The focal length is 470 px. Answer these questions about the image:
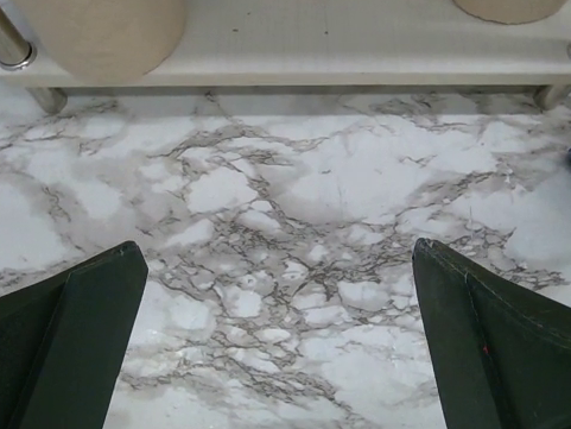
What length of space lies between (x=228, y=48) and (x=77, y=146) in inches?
6.40

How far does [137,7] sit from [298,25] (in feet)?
0.433

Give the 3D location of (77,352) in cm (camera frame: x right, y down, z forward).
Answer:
(-4.7, 3.1, 10.7)

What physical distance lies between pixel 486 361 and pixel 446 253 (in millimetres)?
37

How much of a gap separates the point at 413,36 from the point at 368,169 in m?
0.116

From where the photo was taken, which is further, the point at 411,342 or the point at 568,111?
the point at 568,111

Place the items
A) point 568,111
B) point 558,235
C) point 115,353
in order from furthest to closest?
1. point 568,111
2. point 558,235
3. point 115,353

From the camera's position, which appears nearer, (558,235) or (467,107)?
(558,235)

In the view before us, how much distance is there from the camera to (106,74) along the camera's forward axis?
353 millimetres

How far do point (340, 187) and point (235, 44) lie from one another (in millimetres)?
145

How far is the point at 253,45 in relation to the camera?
37.0 cm

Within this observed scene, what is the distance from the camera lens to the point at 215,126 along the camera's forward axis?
419 millimetres

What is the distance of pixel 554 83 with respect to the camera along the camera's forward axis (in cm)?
37.1

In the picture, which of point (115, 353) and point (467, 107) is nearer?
point (115, 353)

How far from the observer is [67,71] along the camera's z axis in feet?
1.191

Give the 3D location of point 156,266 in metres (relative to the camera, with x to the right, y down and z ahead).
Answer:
(-0.103, 0.041, 0.376)

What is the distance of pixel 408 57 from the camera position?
0.365 meters

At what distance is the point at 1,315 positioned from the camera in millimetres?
88

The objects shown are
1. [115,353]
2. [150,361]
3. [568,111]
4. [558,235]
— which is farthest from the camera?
[568,111]

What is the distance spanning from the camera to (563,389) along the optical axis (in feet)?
0.219

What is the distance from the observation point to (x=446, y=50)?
367 millimetres

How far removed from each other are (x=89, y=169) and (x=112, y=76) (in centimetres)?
9.1

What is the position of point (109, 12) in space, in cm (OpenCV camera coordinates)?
(-11.3, -13.0, 29.6)
